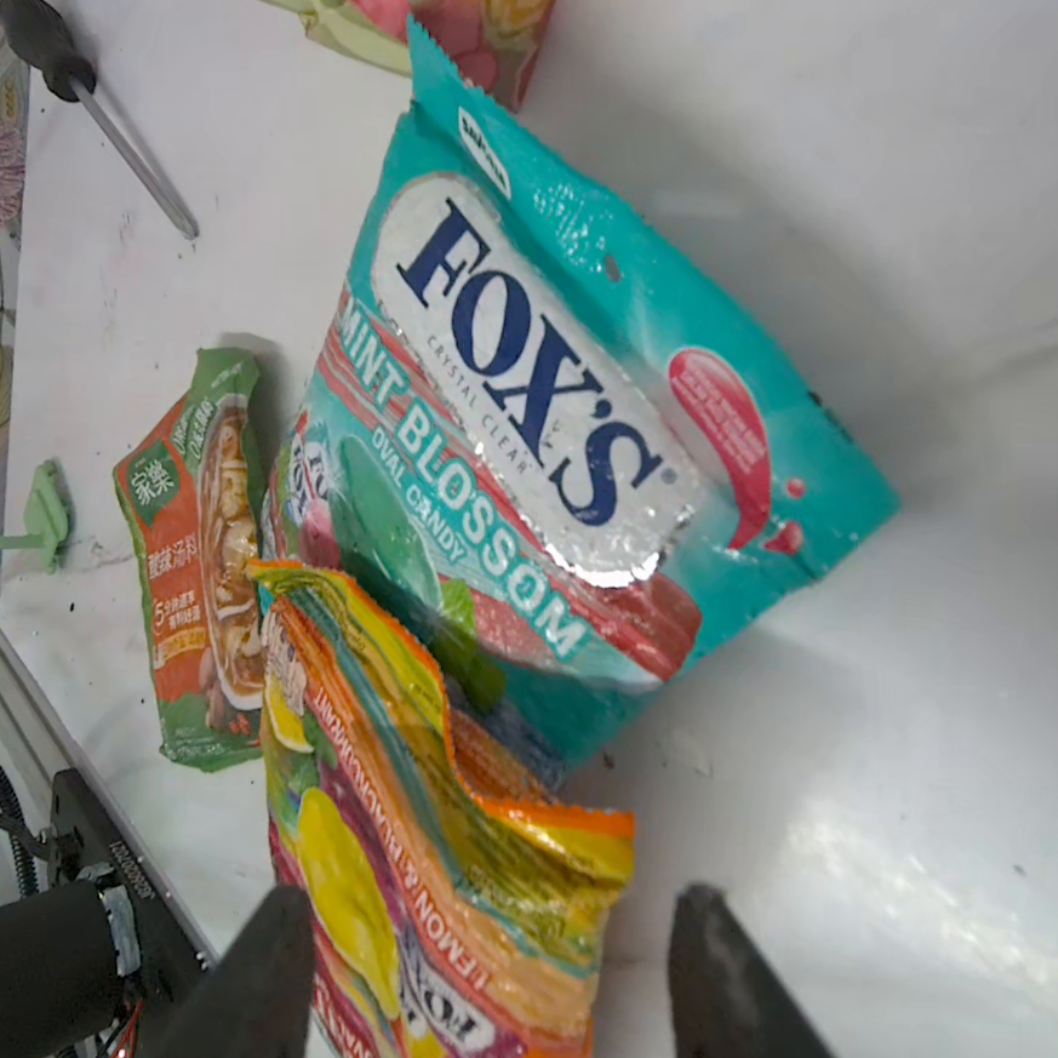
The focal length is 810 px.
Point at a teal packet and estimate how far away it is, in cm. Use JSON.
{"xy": [565, 462], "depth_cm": 15.5}
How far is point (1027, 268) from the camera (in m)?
0.129
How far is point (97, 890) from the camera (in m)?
0.375
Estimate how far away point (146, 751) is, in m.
0.383
